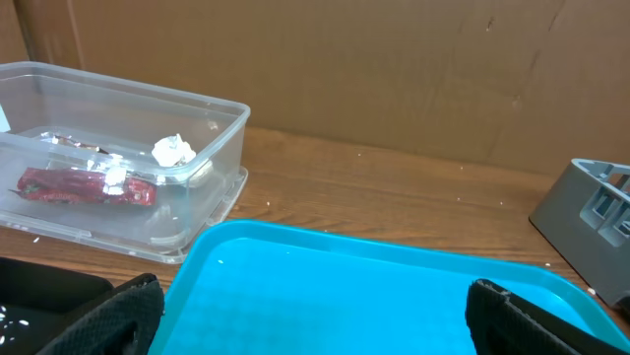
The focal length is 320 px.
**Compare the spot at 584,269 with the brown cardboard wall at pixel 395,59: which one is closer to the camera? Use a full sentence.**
Comparing the spot at 584,269 with the brown cardboard wall at pixel 395,59, the nearer to the camera is the spot at 584,269.

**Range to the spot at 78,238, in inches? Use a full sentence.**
Along the camera's viewing axis, the spot at 78,238 is 12.0 inches out.

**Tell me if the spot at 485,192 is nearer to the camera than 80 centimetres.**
Yes

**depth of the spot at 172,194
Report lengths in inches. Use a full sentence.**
The estimated depth of the spot at 172,194 from the camera is 10.7 inches.

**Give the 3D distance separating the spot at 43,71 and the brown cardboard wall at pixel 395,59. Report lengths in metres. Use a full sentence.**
The direct distance between the spot at 43,71 and the brown cardboard wall at pixel 395,59 works out to 0.513 metres.

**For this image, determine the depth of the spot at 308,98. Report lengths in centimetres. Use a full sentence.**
Along the camera's viewing axis, the spot at 308,98 is 58.6 centimetres out.

